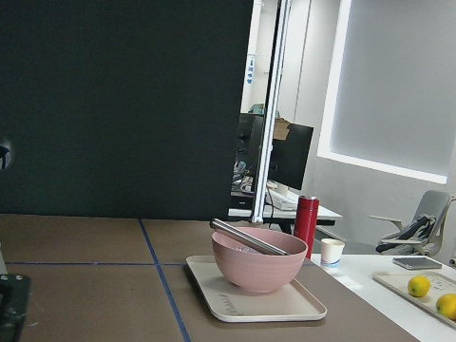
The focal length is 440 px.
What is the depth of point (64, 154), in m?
1.269
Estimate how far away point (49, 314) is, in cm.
70.5
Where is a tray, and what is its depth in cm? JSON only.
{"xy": [231, 304], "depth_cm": 80.9}
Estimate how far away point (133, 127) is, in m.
1.312
